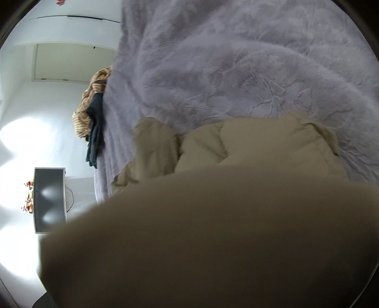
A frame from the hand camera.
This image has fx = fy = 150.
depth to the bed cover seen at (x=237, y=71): 15.4 centimeters
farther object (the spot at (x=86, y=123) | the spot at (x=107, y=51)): The spot at (x=107, y=51)
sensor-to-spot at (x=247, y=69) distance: 14.2 centimeters
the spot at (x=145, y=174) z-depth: 20.8 centimeters
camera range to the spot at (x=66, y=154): 139.7 centimeters
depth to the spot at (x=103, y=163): 70.3 centimeters
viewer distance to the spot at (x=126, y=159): 42.4 centimeters
